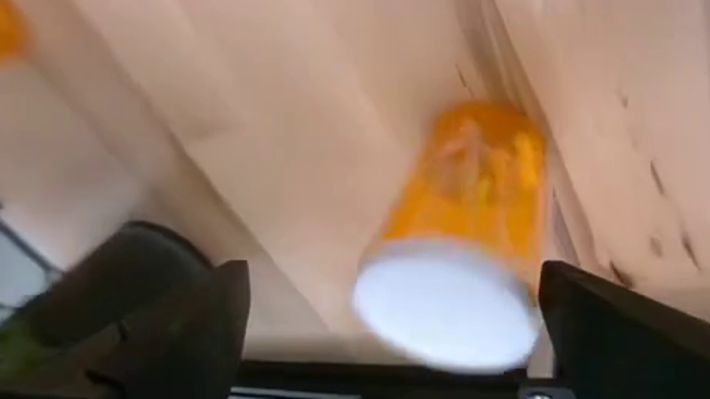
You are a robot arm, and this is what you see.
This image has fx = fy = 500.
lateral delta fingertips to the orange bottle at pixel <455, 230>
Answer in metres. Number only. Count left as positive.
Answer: -0.011
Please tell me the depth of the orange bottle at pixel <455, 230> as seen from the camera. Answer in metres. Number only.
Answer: 0.105
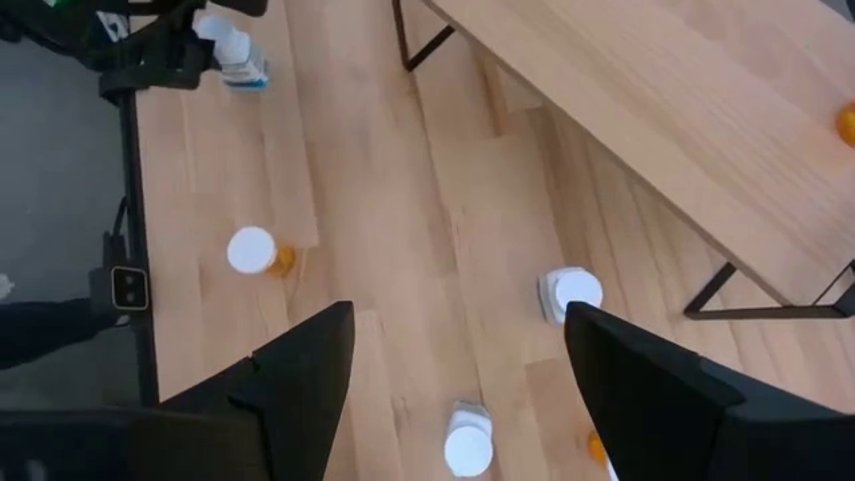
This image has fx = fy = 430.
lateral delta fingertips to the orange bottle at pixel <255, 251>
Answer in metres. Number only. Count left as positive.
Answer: 0.167
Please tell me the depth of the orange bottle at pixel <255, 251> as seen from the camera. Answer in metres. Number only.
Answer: 0.402
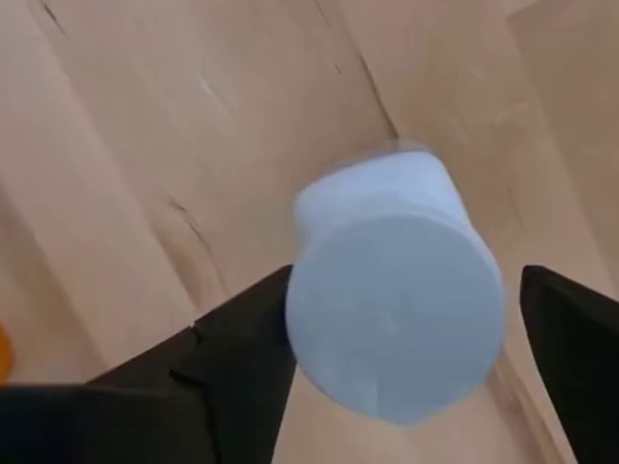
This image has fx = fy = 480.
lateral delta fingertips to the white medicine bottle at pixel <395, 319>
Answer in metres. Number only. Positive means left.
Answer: 0.007
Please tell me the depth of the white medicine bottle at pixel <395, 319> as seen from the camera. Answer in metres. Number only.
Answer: 0.080
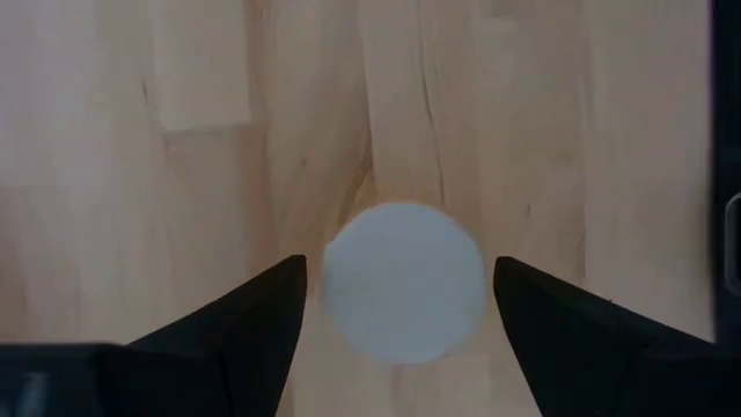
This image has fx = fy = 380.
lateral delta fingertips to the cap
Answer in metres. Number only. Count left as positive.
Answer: 0.002
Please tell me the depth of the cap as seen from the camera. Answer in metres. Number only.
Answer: 0.105
